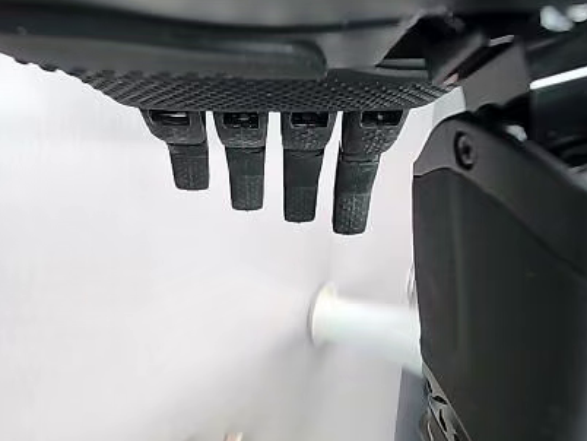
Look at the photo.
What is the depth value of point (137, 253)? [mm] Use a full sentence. Point (137, 253) sits 855 millimetres from the camera.
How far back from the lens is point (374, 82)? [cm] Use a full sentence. Measured from the camera, point (374, 82) is 8.0 centimetres away.
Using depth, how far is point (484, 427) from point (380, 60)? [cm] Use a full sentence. A string stretched from point (484, 427) to point (380, 60) would measure 7.6 centimetres.
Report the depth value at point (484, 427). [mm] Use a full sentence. Along the camera's viewing axis, point (484, 427) is 92 millimetres out.
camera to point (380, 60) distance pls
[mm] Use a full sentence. Looking through the camera, point (380, 60) is about 69 millimetres away.
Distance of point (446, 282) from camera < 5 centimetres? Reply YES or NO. NO.
